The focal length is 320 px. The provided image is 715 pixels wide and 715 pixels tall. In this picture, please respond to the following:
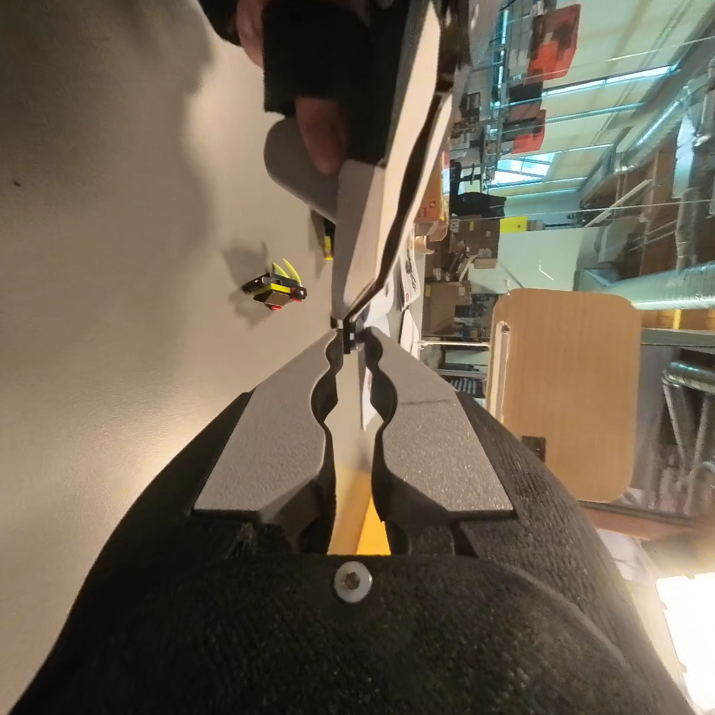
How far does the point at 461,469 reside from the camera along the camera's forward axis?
72 mm

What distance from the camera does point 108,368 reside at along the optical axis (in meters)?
0.12

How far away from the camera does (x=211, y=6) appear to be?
12.9 cm

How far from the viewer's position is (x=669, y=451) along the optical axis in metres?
3.37

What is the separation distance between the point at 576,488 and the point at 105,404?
0.64m

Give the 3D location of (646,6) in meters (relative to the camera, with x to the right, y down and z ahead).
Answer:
(2.863, -3.475, 3.216)

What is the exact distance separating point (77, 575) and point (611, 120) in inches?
281.27

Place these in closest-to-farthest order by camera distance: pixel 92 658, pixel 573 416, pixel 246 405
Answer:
1. pixel 92 658
2. pixel 246 405
3. pixel 573 416

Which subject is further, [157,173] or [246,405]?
[157,173]

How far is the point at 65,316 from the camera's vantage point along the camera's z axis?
107 mm

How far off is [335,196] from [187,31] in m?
0.11

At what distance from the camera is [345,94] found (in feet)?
0.32

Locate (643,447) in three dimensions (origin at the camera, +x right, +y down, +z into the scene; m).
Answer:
(3.090, 0.974, 3.475)

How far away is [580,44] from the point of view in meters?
3.67

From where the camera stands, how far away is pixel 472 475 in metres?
0.07

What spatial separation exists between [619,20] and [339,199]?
546.2cm

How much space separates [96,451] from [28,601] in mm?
48

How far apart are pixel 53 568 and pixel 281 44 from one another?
0.19m

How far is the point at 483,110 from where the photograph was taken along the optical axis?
4.02 meters

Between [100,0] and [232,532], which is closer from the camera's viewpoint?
[232,532]

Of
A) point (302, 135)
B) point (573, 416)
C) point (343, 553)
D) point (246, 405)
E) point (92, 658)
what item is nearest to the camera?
point (92, 658)

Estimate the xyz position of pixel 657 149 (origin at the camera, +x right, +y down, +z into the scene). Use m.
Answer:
(3.918, -2.707, 4.224)

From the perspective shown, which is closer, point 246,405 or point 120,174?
point 246,405
